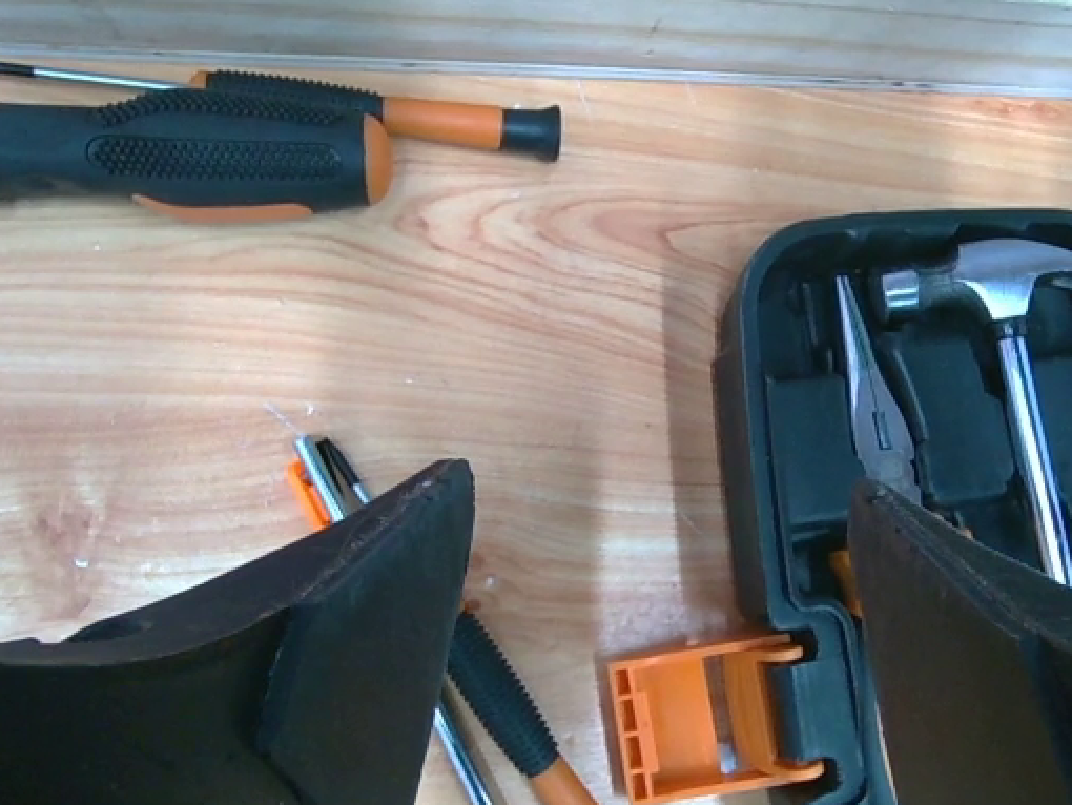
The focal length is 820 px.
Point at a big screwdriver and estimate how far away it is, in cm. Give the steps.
Pixel: (202, 156)
Opposite edges: (178, 214), (189, 89)
Size in the image = sqrt((189 - 178)^2 + (214 - 89)^2) = 125 px
Actual size: about 2.9 cm
Depth = focal length * actual size / size in the image = 820 * 2.9 / 125 = 19.0 cm
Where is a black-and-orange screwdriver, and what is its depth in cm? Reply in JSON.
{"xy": [492, 129], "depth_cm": 22.6}
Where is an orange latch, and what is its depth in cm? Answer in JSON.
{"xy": [688, 749], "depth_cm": 20.9}
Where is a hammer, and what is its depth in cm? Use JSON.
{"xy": [993, 276], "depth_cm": 23.6}
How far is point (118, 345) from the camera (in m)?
0.195
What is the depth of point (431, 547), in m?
0.124
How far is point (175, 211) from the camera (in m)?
0.192
